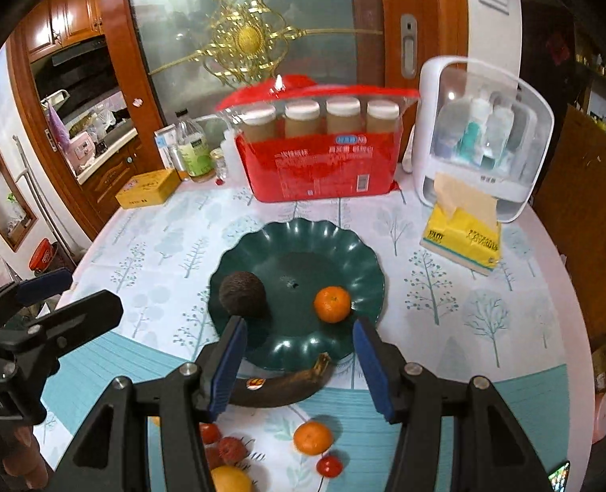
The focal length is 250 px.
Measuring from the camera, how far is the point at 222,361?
0.080 m

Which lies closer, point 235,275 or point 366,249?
point 235,275

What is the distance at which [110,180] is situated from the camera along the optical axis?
111.7 cm

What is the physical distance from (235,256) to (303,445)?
277 millimetres

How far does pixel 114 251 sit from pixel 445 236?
66.5 centimetres

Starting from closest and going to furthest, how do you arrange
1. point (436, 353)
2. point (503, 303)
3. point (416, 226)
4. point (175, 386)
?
point (175, 386) → point (436, 353) → point (503, 303) → point (416, 226)

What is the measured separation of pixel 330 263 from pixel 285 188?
175 millimetres

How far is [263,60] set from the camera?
1.423 feet

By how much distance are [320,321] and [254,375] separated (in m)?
0.108

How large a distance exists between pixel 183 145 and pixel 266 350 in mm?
495

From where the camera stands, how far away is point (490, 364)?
0.223m

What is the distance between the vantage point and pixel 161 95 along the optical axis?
1.635 feet

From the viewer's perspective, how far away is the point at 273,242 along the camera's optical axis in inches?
15.31

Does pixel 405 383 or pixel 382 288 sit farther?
pixel 382 288

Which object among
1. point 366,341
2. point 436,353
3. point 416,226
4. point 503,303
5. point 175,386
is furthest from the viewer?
point 416,226

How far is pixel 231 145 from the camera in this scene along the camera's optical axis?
0.477 metres

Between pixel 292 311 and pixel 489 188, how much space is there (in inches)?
15.26

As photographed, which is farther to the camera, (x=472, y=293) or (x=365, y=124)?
(x=365, y=124)

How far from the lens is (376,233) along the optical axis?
399 mm

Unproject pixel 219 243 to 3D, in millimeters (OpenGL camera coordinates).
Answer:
(-149, 5, -419)

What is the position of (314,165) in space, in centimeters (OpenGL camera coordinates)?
(2.1, 13.8, -40.1)

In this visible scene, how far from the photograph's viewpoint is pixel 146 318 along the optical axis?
0.323 m

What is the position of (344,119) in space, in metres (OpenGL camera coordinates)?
(0.064, 0.197, -0.339)
